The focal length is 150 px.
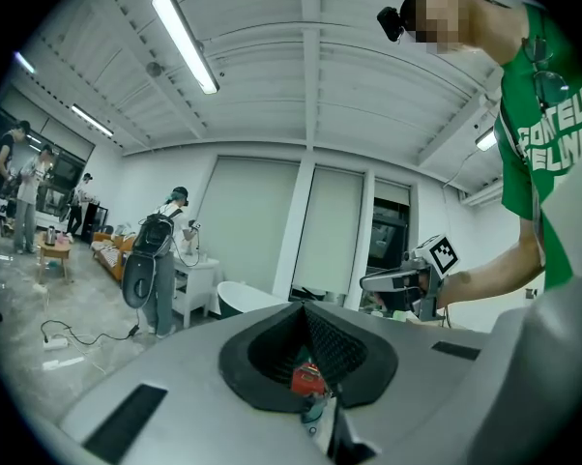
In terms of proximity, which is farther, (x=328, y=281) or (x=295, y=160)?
(x=295, y=160)

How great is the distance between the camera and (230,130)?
206.8 cm

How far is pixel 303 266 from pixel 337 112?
2.052 m

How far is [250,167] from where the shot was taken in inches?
90.26

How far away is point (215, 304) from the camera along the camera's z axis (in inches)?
71.07

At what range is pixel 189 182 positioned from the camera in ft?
7.143

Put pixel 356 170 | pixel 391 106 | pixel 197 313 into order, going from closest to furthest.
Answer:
pixel 391 106, pixel 197 313, pixel 356 170

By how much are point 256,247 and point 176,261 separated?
40.74 inches

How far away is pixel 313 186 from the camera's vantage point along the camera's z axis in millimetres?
2123

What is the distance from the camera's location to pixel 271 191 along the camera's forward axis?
2175mm

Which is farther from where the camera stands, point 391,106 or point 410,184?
point 410,184

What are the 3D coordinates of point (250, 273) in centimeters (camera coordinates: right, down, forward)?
(-56.6, 57.1, 198.9)

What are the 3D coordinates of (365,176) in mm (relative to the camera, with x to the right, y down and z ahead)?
(1130, -857, 1971)

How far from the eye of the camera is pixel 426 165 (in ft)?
4.903

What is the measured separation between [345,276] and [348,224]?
2.354 feet

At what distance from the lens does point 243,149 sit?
7.080 ft

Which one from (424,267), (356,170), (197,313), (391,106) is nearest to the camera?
(424,267)

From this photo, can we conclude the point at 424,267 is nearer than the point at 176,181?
Yes

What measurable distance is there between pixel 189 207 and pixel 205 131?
1360mm

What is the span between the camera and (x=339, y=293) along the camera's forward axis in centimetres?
182.9

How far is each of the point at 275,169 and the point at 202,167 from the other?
50.03 inches

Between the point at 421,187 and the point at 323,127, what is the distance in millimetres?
1776

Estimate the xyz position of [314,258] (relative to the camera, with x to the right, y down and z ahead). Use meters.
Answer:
(0.320, 0.356, 1.944)
